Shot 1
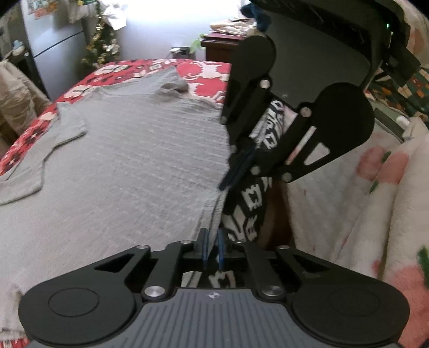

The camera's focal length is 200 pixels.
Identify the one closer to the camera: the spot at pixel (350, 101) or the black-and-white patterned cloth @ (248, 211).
the spot at pixel (350, 101)
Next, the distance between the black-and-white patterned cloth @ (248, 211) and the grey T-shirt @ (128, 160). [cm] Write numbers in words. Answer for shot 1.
sixteen centimetres
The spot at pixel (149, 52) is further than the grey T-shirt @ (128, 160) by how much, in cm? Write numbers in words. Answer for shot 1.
ninety-two centimetres
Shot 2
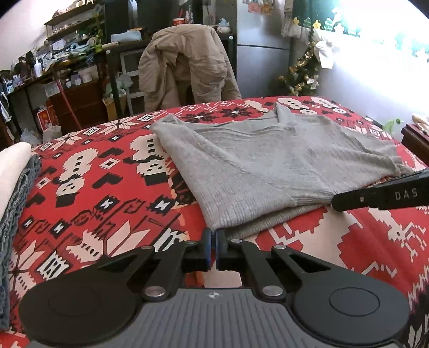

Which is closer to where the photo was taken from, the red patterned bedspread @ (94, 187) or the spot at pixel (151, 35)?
the red patterned bedspread @ (94, 187)
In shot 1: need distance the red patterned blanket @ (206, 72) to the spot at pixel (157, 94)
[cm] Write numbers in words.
fifteen centimetres
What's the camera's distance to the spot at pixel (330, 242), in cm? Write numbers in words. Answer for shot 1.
eighteen centimetres
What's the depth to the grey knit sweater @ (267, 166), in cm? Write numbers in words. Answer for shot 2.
twenty-three centimetres
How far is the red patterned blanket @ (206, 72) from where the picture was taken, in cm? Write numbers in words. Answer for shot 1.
forty centimetres
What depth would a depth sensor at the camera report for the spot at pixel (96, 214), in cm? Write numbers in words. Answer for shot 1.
nineteen centimetres
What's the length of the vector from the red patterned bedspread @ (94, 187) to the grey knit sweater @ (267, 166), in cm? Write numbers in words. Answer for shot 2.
twenty-two centimetres
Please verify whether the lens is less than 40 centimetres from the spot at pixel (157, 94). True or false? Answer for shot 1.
true
